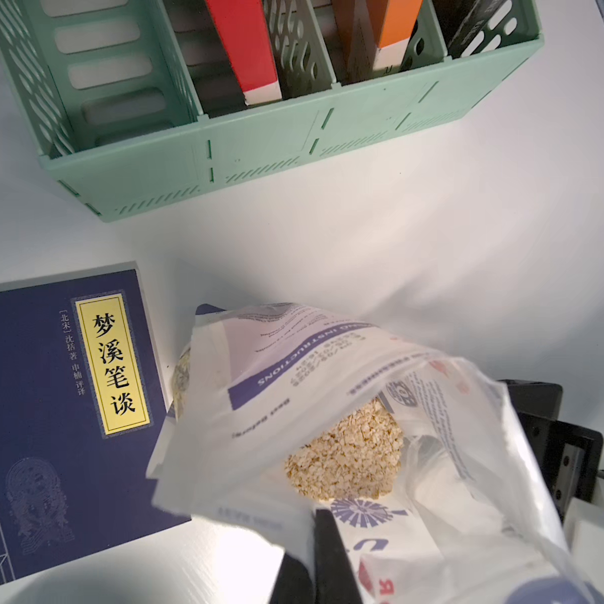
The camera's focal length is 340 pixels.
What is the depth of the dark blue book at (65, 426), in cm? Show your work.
Physical span ~ 18.9 cm
Opposite edges: (28, 281), (98, 551)
Span in the image = sqrt((98 - 28)**2 + (551 - 281)**2) = 279 px
Distance from the camera = focal length * physical span / span in the image = 340 * 18.9 / 279 = 23.0 cm
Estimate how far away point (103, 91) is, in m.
0.241
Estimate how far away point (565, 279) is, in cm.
35.9
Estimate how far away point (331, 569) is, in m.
0.071
